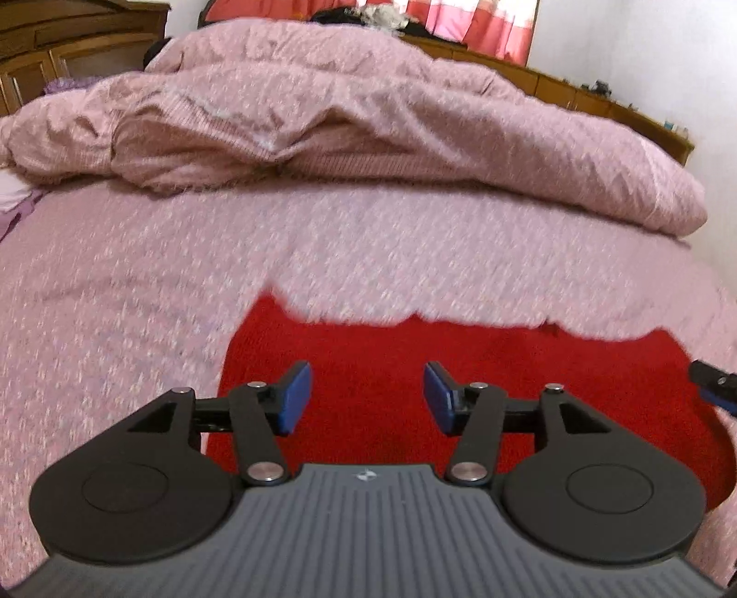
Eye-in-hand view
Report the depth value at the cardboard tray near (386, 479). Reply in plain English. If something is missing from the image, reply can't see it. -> can't see it
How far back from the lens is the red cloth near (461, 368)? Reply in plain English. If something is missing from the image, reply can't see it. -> The estimated depth of the red cloth near (461, 368) from the camera is 269 mm.
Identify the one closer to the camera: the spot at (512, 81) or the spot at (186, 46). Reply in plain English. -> Of the spot at (512, 81) and the spot at (186, 46), the shallower in depth is the spot at (186, 46).
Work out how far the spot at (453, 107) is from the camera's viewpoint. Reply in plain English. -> The distance from the camera to the spot at (453, 107) is 479 mm.
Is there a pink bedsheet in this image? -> Yes.
